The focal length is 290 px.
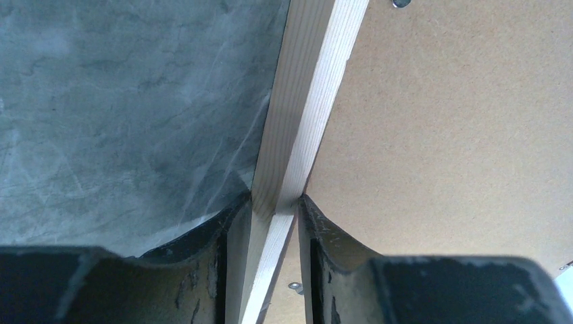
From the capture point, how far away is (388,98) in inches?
5.45

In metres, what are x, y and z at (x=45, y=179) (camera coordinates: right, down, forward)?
(-0.072, 0.005, 0.087)

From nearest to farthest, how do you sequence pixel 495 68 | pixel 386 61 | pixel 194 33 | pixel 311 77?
pixel 194 33 → pixel 311 77 → pixel 386 61 → pixel 495 68

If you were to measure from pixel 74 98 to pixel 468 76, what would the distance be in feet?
0.543

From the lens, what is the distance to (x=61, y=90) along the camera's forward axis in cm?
7.5

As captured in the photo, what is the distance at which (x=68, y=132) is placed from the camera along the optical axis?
8.2cm

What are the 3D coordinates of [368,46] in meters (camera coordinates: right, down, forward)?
(0.034, -0.048, 0.119)

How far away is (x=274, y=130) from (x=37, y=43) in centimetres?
7.8

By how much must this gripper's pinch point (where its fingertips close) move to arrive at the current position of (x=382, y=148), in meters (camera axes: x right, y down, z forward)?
(0.058, -0.026, 0.007)

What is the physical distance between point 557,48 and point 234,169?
181mm

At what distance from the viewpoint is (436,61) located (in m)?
0.134

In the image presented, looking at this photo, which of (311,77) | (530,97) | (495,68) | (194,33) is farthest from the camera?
(530,97)

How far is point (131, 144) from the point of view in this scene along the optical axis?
96mm

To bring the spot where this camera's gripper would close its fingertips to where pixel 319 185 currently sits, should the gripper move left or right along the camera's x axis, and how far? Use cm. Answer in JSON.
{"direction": "right", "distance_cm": 2.4}

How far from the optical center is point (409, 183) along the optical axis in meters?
0.180

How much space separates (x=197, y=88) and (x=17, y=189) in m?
0.060

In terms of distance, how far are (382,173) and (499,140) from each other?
82 millimetres

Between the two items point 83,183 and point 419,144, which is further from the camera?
point 419,144

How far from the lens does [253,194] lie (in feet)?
0.480

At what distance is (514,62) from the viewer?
0.490ft

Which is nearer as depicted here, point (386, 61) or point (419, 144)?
point (386, 61)

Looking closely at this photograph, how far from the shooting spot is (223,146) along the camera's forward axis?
0.120m

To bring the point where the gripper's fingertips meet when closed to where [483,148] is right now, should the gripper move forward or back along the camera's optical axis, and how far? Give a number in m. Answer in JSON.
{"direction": "forward", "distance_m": 0.031}

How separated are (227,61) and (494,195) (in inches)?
8.61

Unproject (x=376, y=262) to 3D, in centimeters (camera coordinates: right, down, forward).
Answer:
(1.1, 1.2, 3.4)

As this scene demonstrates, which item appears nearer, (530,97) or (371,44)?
(371,44)

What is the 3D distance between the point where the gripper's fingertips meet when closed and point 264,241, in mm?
25
